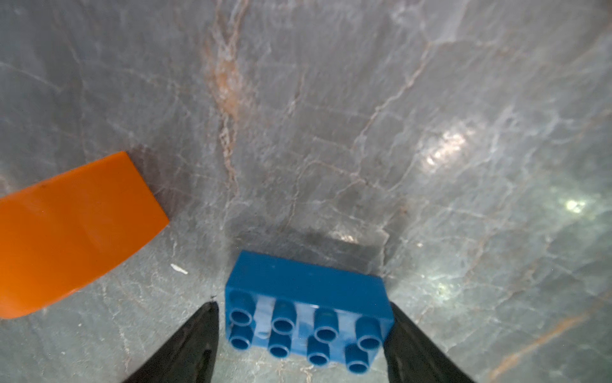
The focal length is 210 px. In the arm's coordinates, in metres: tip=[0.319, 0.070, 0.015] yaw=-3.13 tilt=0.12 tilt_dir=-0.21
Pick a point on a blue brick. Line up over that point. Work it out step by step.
Blue brick: at (307, 284)
Going straight down, the gripper lands at: (301, 313)
Error right in the picture ≈ 0.003 m
Error up in the picture ≈ 0.020 m
Picture right, in the arm's axes = (cos(yaw), sin(yaw)) = (cos(-3.13), sin(-3.13)) = (-1.000, -0.012)
Picture up, in the arm's axes = (-sin(yaw), cos(yaw)) = (0.012, -1.000)
Move = error right × picture right + error up × picture up = 0.003 × (-1.000, -0.012) + 0.020 × (0.012, -1.000) = (-0.003, -0.020) m
Target = tip + move = (0.319, 0.070) + (-0.003, -0.020) = (0.316, 0.050) m
Length of the move = √((-0.003)² + (-0.020)²) = 0.02022 m
Already lined up (within 0.02 m)? 0.02022 ≥ 0.02, so no
